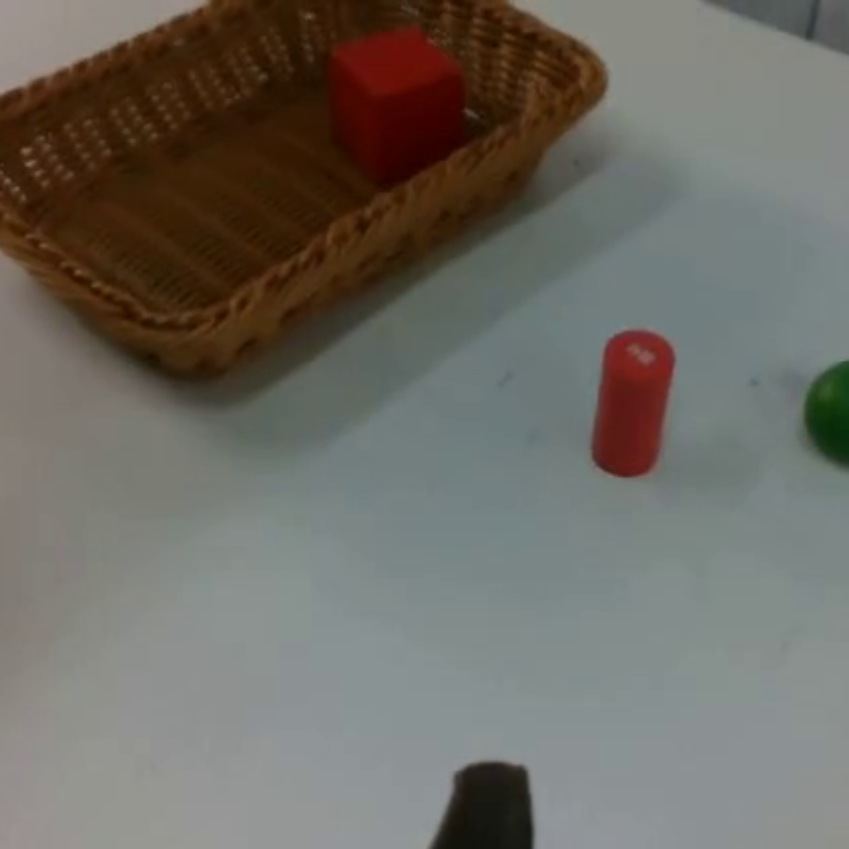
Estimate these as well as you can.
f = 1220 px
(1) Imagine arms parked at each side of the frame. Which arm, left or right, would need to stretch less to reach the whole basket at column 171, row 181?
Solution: Left.
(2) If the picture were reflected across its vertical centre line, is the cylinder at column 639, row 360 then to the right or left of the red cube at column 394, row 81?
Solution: Left.
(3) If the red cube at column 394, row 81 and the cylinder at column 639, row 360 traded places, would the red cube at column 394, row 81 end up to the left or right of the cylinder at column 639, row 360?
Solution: Right.
